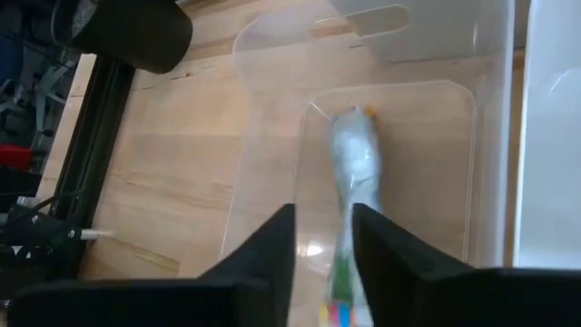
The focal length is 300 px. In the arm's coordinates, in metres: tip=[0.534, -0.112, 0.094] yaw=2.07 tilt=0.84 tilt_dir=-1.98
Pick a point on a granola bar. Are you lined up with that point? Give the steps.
Granola bar: pixel (354, 168)
Where the gripper would land, going straight down: (397, 227)
Gap right in the picture ≈ -0.014 m
Gap up in the picture ≈ 0.034 m
Picture right, in the arm's axes = (cos(yaw), sin(yaw)) = (cos(2.07), sin(2.07)) = (-0.479, 0.878)
Picture up, in the arm's axes = (-sin(yaw), cos(yaw)) = (-0.878, -0.479)
Move = gap right * picture right + gap up * picture up = -0.014 * (-0.479, 0.878) + 0.034 * (-0.878, -0.479) = (-0.023, -0.029) m
Goal = tip + move = (0.534, -0.112) + (-0.023, -0.029) = (0.511, -0.141) m
Distance to move = sqrt((-0.023)^2 + (-0.029)^2) = 0.037 m
Lined up (within 0.02 m)? 0.037 >= 0.02, so no
